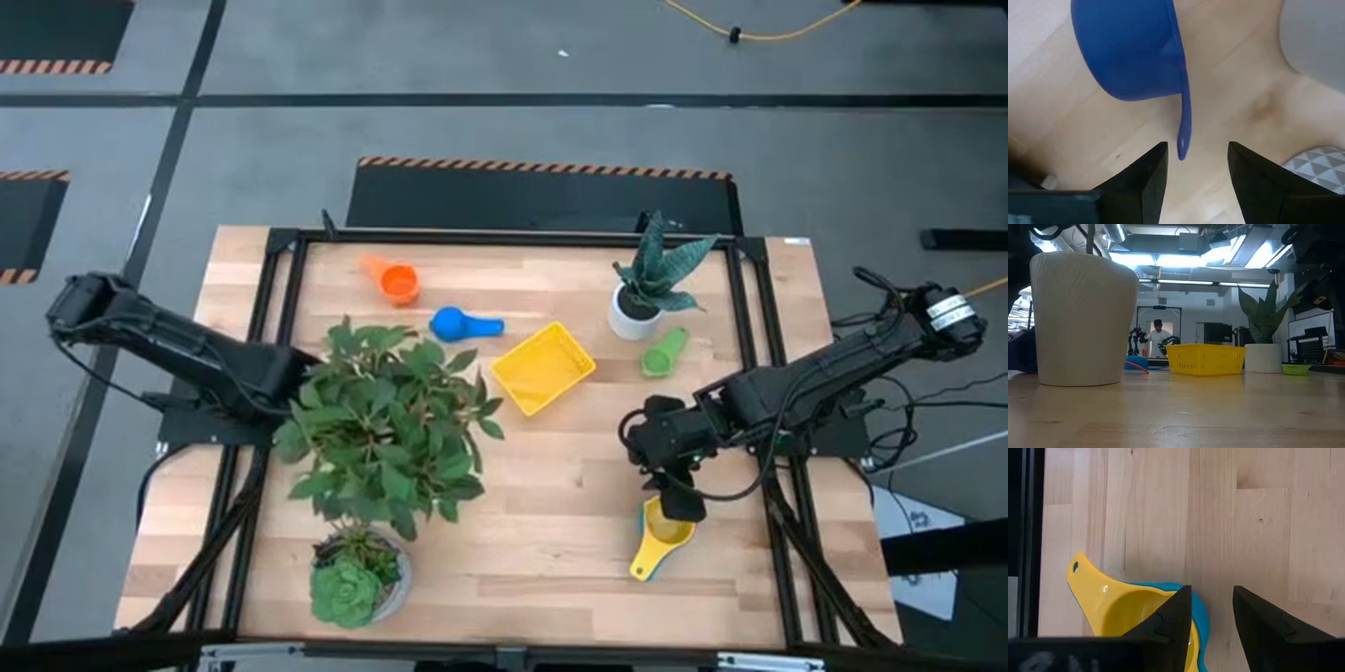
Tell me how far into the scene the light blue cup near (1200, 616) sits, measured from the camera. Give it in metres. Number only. 0.167
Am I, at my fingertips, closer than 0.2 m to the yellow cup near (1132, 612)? yes
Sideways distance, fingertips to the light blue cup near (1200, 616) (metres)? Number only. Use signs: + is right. -0.009
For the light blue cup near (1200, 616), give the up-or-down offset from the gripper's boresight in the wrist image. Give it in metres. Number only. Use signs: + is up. -0.047
